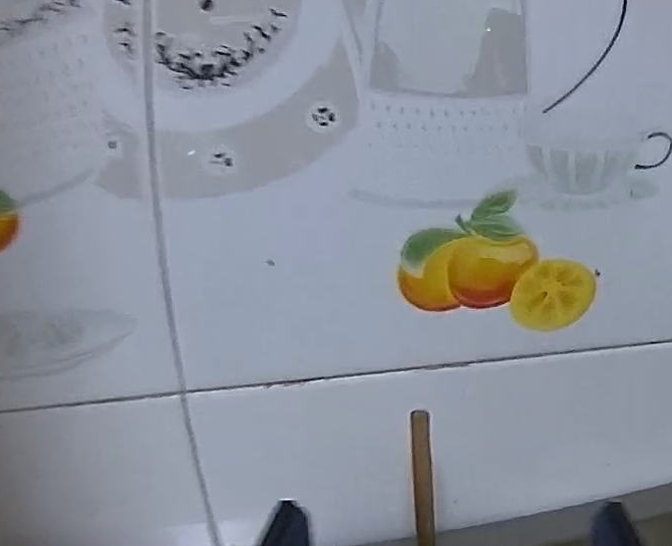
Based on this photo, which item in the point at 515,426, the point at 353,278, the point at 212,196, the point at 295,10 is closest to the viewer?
the point at 295,10

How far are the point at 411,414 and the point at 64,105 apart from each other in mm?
211

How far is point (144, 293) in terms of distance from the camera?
10.00 inches

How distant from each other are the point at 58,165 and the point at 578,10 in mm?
220

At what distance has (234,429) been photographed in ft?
0.933

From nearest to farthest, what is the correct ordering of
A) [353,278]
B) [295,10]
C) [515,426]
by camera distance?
[295,10] < [353,278] < [515,426]

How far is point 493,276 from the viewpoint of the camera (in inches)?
10.77

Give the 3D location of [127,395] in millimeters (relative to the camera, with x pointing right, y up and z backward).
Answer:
(-97, -53, -270)

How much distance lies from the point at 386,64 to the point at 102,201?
0.123 meters

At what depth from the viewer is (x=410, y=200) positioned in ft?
0.838

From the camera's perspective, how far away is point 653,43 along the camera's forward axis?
0.787ft

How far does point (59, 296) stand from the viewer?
249 millimetres

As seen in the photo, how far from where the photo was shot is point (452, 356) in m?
0.287

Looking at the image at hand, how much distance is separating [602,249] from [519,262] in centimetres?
4.4

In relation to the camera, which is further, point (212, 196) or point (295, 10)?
point (212, 196)

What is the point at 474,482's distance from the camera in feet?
1.044

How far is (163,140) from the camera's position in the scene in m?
0.233

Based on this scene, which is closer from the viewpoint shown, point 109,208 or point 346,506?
point 109,208

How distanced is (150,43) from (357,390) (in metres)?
0.178

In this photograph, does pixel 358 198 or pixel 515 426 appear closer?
pixel 358 198

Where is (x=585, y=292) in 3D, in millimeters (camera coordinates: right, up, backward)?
(120, -8, -283)

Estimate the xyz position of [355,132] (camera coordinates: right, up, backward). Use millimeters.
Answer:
(7, 56, -242)

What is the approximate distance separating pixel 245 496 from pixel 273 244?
0.439 ft
